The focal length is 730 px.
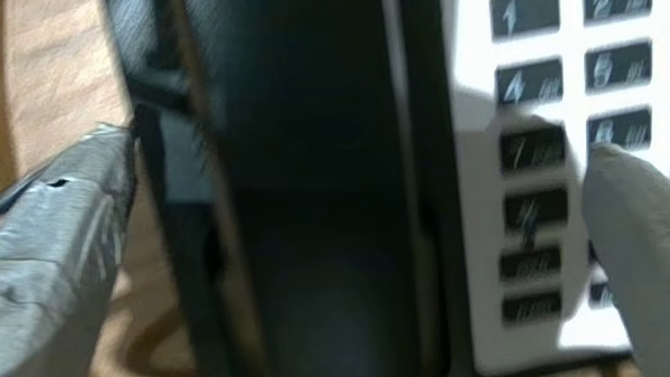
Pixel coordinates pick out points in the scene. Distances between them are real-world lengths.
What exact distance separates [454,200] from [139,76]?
7.7cm

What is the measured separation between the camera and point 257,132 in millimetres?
131

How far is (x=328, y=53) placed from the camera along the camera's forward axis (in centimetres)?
12.6

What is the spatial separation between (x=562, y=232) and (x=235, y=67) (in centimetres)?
9.2

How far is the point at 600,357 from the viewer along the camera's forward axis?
7.35 inches

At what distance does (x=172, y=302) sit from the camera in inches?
8.06

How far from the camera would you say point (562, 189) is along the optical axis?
0.171 m

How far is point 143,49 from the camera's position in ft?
0.507

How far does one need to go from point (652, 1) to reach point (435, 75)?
4.9cm

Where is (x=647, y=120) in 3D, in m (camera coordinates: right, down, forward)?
(0.071, -0.015, 0.167)

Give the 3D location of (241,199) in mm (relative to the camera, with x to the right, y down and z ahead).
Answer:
(-17, 2, 135)

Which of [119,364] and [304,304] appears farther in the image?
[119,364]

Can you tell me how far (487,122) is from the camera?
164 millimetres

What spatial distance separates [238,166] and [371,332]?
0.145ft

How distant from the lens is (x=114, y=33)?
153 millimetres

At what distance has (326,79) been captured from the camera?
12.8cm

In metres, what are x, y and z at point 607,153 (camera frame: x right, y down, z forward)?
(0.057, -0.007, 0.151)

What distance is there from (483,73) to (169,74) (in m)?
0.069

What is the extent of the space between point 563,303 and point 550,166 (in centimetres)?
3.7
